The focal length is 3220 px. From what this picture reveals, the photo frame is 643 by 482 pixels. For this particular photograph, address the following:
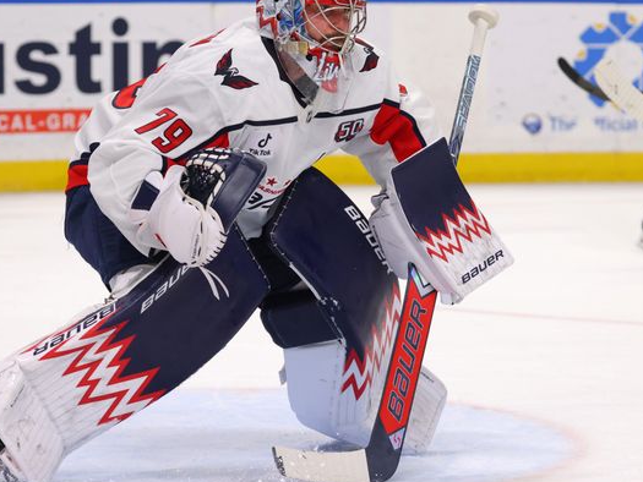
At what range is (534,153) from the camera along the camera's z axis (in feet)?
47.4

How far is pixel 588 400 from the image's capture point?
6.29m

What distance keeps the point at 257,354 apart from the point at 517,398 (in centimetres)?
112

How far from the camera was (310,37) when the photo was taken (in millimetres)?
5046

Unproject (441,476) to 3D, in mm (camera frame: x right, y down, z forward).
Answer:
(191, 376, 5125)

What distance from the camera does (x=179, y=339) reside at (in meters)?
4.92

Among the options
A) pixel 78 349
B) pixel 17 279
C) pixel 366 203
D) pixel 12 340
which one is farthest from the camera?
pixel 366 203

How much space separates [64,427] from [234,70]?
0.62 meters

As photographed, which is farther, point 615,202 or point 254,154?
point 615,202

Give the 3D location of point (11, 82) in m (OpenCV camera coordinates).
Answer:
(-1.31, -0.67, 13.65)

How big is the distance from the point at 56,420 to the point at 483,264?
838 mm

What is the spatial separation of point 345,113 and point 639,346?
2308mm

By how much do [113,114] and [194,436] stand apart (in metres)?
0.67

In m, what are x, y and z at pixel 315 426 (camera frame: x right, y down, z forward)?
(-0.01, 0.32, 5.48)

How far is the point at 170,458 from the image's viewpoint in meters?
5.39

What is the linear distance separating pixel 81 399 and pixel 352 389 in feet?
2.28

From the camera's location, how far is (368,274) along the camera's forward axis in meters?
5.40

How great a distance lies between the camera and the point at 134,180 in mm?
4747

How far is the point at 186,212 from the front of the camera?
453 centimetres

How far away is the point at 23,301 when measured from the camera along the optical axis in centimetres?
882

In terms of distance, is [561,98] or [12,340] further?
[561,98]

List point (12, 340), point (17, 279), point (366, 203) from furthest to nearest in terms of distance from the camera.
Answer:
point (366, 203) > point (17, 279) > point (12, 340)

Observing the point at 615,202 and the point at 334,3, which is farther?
the point at 615,202
